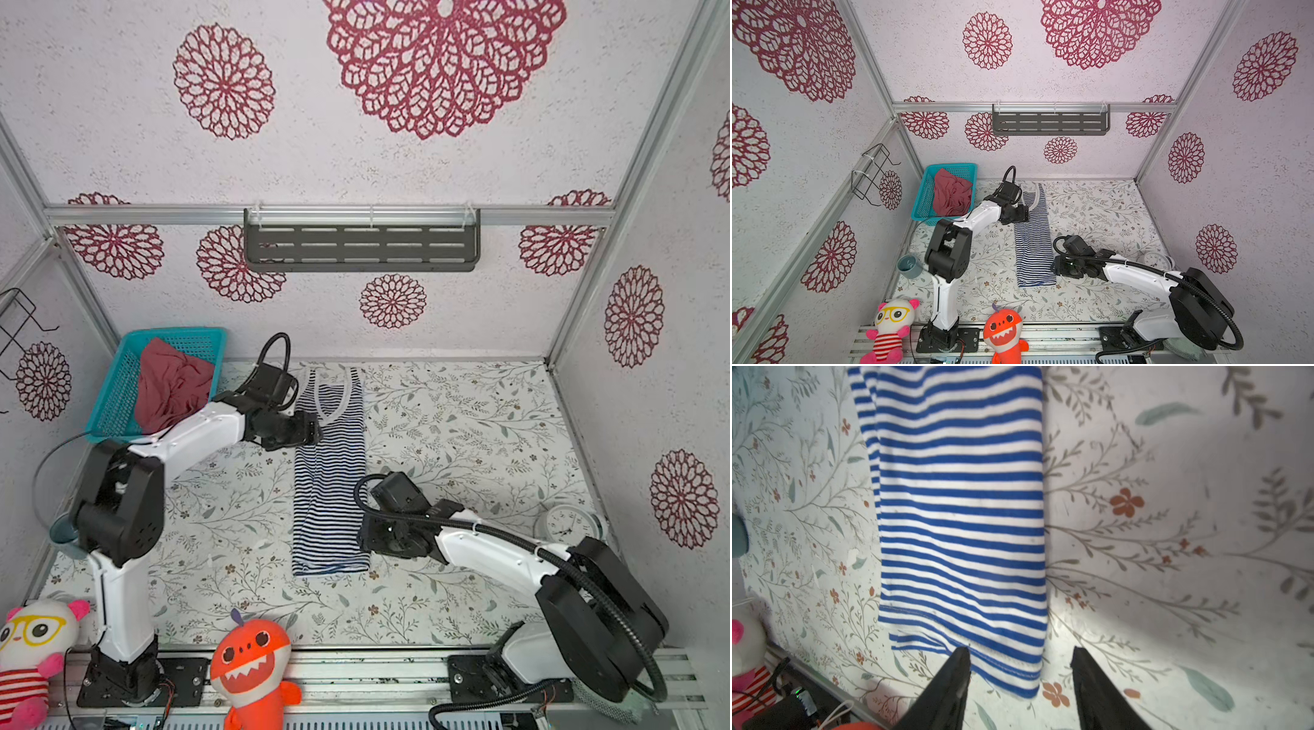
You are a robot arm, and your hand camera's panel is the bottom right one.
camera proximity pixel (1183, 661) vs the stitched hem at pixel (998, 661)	pixel (1183, 661)
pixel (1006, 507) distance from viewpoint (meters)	0.122
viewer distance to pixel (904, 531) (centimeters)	16.1
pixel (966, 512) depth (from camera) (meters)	0.133
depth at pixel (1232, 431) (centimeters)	8.4
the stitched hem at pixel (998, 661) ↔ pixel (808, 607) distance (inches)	12.7
